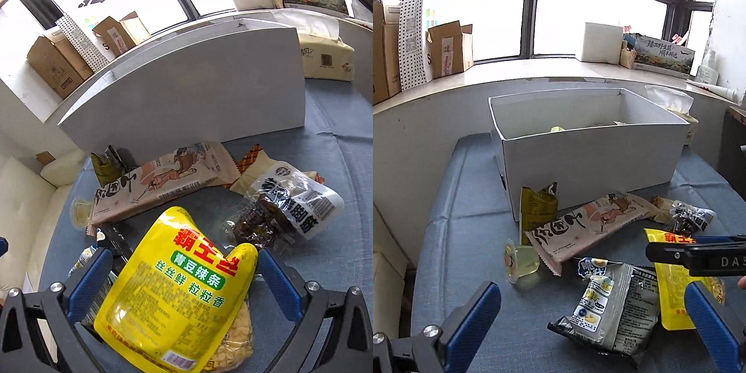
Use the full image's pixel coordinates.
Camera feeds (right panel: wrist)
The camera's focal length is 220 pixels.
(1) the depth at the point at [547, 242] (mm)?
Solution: 241 mm
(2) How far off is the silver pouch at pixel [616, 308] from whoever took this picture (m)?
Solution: 0.164 m
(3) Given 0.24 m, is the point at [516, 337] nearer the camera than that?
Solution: yes
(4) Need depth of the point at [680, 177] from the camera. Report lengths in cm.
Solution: 39.0 cm
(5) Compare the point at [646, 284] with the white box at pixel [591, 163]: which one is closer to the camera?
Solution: the point at [646, 284]
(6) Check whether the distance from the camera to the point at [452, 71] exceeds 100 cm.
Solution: no
